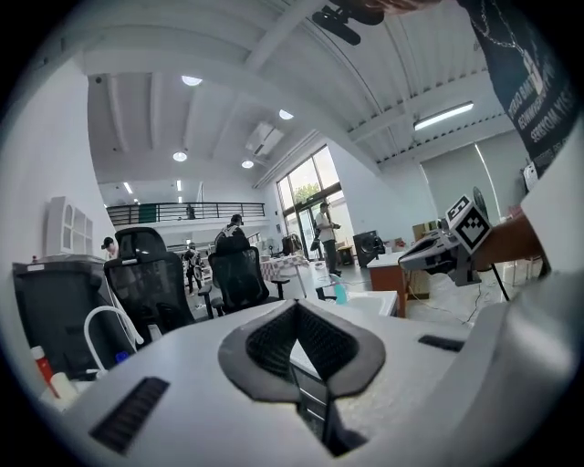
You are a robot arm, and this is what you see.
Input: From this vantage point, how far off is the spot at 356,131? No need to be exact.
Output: About 6 feet
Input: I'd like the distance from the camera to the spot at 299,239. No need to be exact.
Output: About 21 feet
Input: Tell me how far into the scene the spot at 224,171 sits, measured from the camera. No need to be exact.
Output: About 21 feet
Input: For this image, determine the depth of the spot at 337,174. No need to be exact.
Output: About 15 feet
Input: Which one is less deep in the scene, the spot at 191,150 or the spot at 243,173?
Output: The spot at 191,150
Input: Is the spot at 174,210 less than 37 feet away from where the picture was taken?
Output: Yes
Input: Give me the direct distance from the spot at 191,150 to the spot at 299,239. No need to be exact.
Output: About 21 feet
